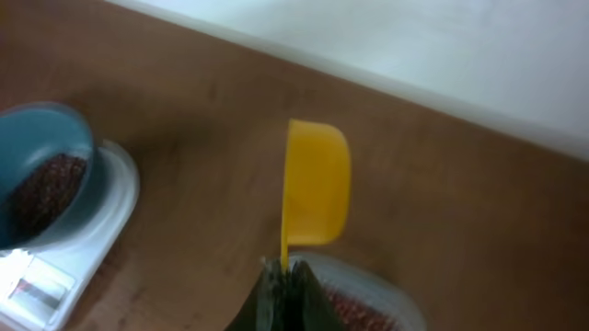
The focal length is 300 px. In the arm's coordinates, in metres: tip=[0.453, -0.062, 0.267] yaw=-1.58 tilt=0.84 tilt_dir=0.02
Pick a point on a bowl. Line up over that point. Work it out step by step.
Bowl: at (41, 165)
Going straight down, the gripper lands at: (298, 289)
Gap right in the image: about -0.330 m
Gap up in the image: about 0.141 m
Image right, in the arm's axes = (cos(yaw), sin(yaw)) = (cos(-1.58), sin(-1.58)) = (-0.009, -1.000)
Image up, in the arm's axes = (-sin(yaw), cos(yaw)) = (1.000, -0.009)
Move = gap right * image right + gap up * image up = -0.330 * (-0.009, -1.000) + 0.141 * (1.000, -0.009) = (0.144, 0.329) m
Target = tip + move = (0.453, -0.062) + (0.144, 0.329) = (0.597, 0.267) m
Distance to move = sqrt(0.144^2 + 0.329^2) = 0.359 m
Lined up before the move (within 0.02 m)? 0.359 >= 0.02, so no
